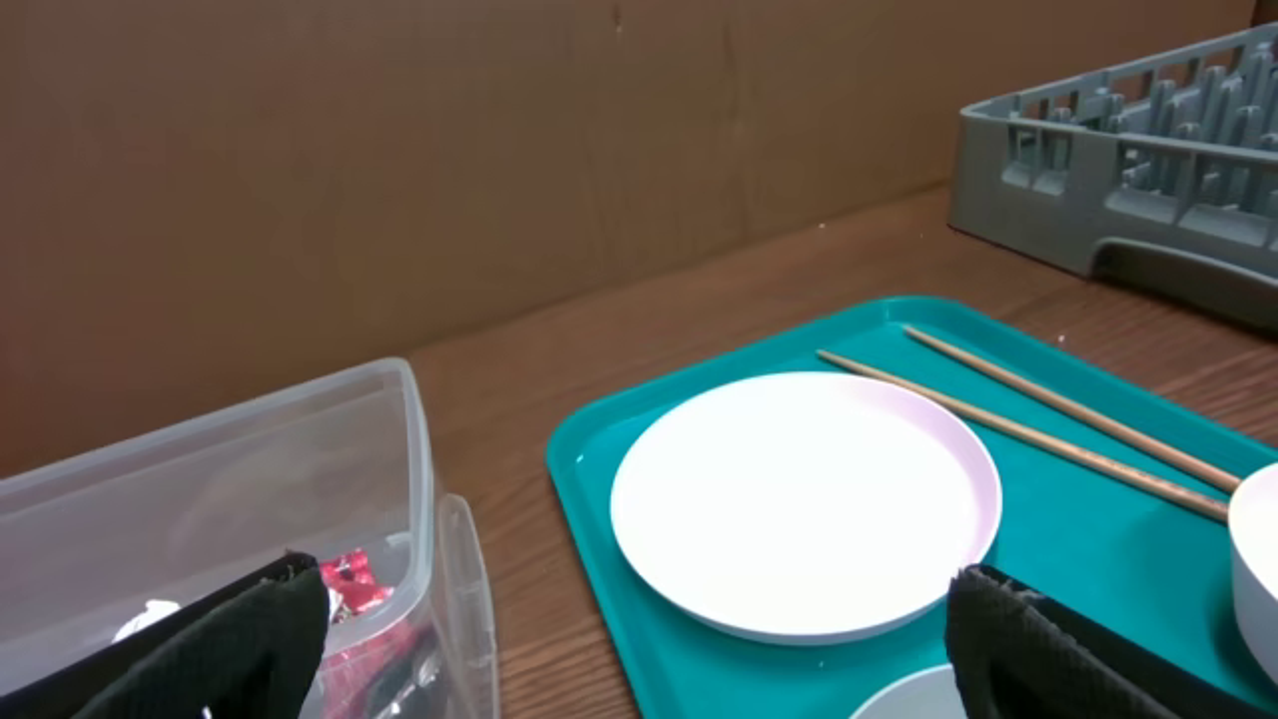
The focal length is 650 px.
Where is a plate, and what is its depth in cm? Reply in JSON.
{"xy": [809, 492], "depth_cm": 33.6}
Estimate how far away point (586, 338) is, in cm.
55.0
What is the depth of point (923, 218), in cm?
63.7
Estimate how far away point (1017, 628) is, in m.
0.079
